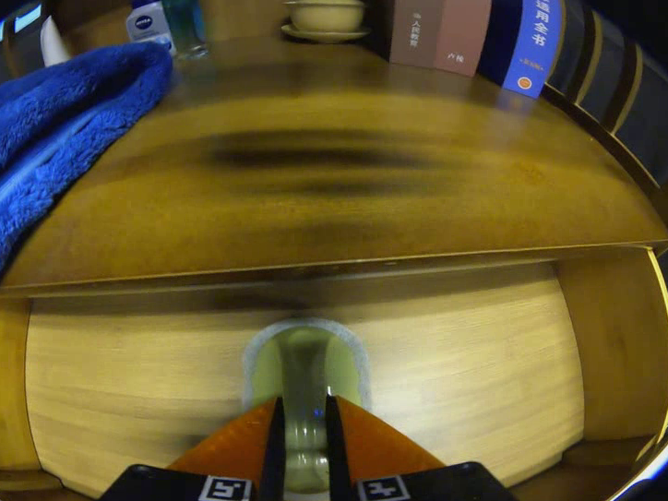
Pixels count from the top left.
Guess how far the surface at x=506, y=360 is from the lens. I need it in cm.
around 15.1 centimetres
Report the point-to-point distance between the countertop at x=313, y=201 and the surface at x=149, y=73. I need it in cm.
around 14.8 centimetres
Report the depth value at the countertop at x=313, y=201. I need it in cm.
around 9.7 centimetres
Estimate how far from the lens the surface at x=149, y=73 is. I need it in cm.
around 12.3 centimetres
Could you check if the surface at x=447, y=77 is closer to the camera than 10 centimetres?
no
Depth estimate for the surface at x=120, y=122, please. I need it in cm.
around 11.6 centimetres
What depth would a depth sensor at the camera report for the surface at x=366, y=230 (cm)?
around 9.1 centimetres
